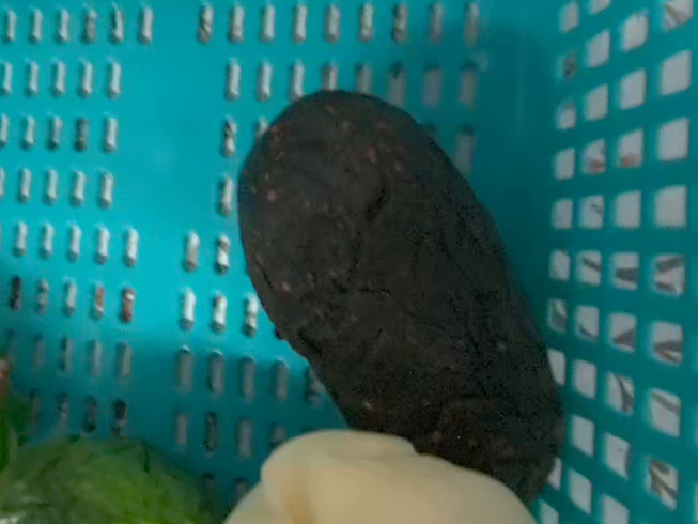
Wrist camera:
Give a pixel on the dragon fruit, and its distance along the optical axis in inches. No dragon fruit in view, so I can't say.
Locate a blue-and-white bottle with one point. I can't tell, because I don't see any blue-and-white bottle.
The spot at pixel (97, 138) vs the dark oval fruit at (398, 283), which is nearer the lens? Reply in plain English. Pretty sure it's the dark oval fruit at (398, 283).
